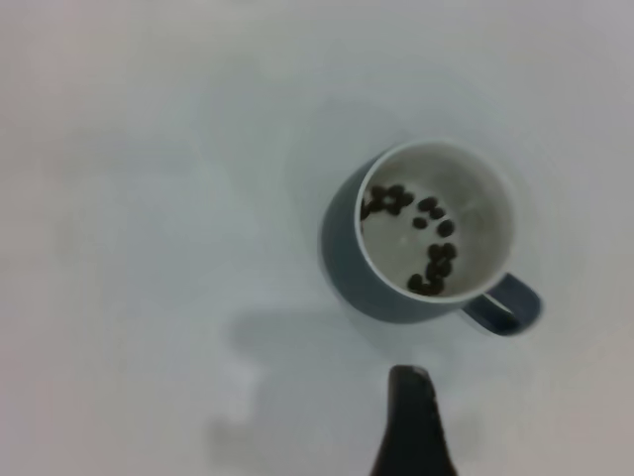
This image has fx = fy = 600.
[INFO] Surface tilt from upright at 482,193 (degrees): 21 degrees
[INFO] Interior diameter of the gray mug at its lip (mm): 72mm
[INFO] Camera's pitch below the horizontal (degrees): 81 degrees
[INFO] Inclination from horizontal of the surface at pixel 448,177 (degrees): 78 degrees
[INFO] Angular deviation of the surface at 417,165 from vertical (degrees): 8 degrees
